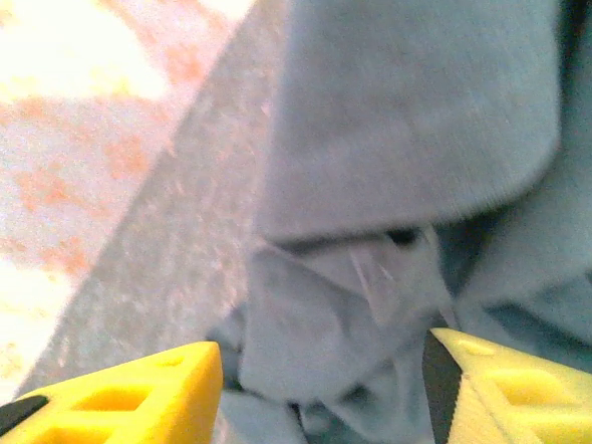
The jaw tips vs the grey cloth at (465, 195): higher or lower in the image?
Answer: In the image, the jaw tips appear lower than the grey cloth at (465, 195).
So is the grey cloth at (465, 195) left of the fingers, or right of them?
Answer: Should be right.
